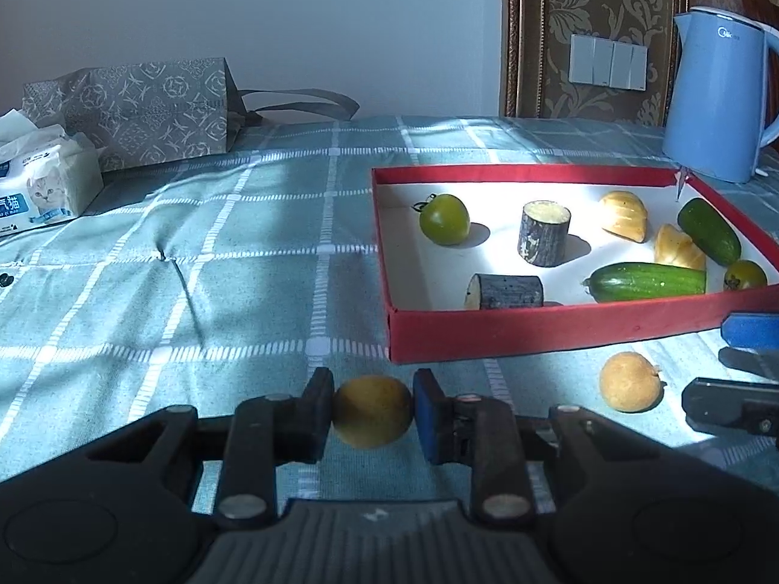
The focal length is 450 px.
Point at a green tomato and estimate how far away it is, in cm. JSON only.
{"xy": [444, 218], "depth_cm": 29.7}
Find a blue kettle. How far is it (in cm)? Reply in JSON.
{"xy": [715, 131], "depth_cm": 44.5}
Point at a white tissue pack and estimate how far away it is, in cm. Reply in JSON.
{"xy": [28, 175], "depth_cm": 34.1}
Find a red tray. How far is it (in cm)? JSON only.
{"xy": [420, 336], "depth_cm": 20.8}
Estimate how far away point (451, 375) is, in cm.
21.3
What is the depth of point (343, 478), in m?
0.162
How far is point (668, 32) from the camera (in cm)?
64.1
